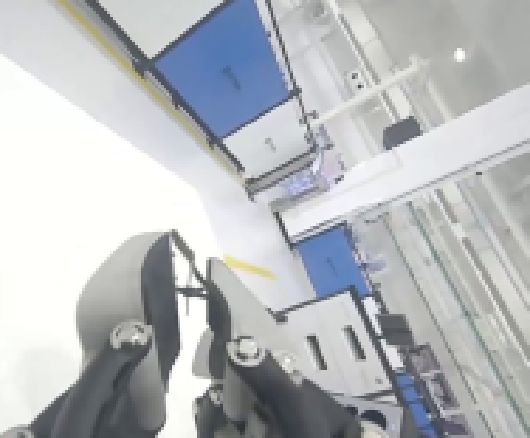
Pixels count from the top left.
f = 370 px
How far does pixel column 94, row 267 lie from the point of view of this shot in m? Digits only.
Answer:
0.35
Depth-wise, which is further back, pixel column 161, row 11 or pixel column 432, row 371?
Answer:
pixel column 432, row 371
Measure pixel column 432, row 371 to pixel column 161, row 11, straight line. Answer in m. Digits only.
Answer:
5.12
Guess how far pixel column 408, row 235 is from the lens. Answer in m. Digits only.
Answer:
5.33
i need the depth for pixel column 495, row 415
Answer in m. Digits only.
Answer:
4.83
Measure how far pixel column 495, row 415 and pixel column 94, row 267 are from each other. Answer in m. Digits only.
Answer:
5.99
